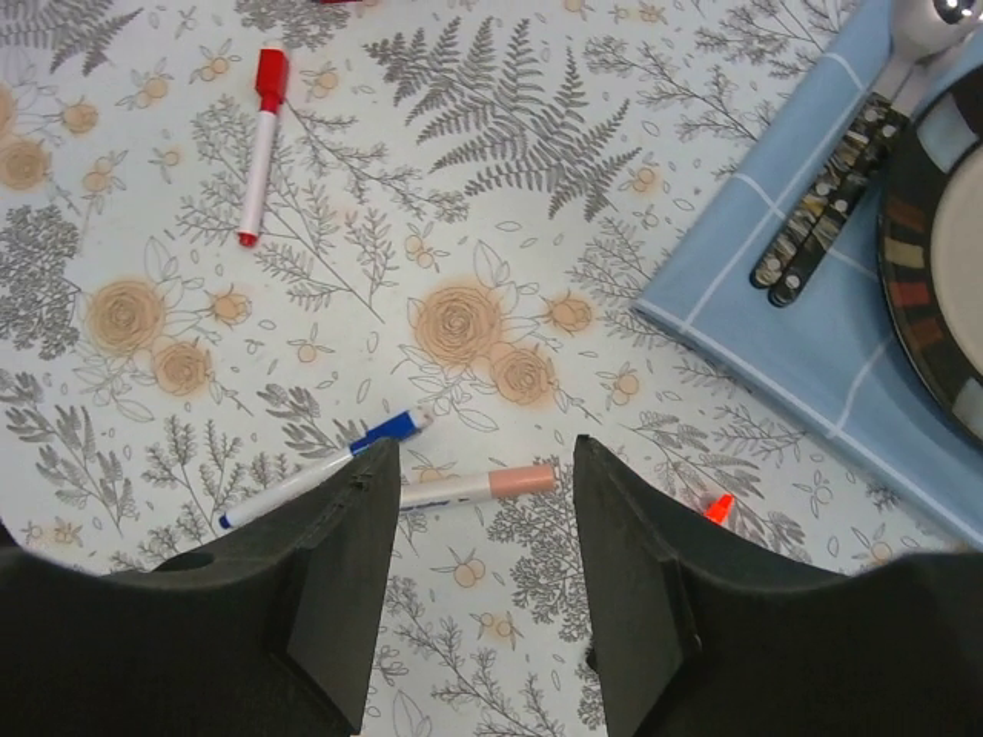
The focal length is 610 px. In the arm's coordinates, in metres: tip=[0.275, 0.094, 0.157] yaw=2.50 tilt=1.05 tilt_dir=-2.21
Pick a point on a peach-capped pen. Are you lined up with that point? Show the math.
Peach-capped pen: at (475, 487)
Where the gripper would land if lowered straight down: (494, 467)
Error right in the image ≈ -0.008 m
Error up in the image ≈ -0.009 m
Image right, in the arm's axes = (cos(yaw), sin(yaw)) = (cos(2.50), sin(2.50)) = (-0.801, 0.598)
Image up, in the arm's axes = (-sin(yaw), cos(yaw)) = (-0.598, -0.801)
Move = error right · image right + error up · image up = -0.008 · (-0.801, 0.598) + (-0.009) · (-0.598, -0.801) = (0.012, 0.002) m
Goal = tip + move = (0.275, 0.094) + (0.012, 0.002) = (0.287, 0.096) m
Length of the move = √(0.012² + 0.002²) = 0.012 m
Lined up (within 0.02 m)? 0.012 < 0.02, so yes
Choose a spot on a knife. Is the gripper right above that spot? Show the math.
Knife: at (813, 231)
Where the gripper would land if lowered straight down: (494, 467)
Error right in the image ≈ 0.156 m
Error up in the image ≈ 0.113 m
Image right, in the arm's axes = (cos(yaw), sin(yaw)) = (cos(2.50), sin(2.50)) = (-0.801, 0.598)
Image up, in the arm's axes = (-sin(yaw), cos(yaw)) = (-0.598, -0.801)
Move = error right · image right + error up · image up = 0.156 · (-0.801, 0.598) + 0.113 · (-0.598, -0.801) = (-0.193, 0.003) m
Goal = tip + move = (0.275, 0.094) + (-0.193, 0.003) = (0.082, 0.097) m
Length of the move = √((-0.193)² + 0.003²) = 0.193 m
Lined up (within 0.02 m)? 0.193 ≥ 0.02, so no
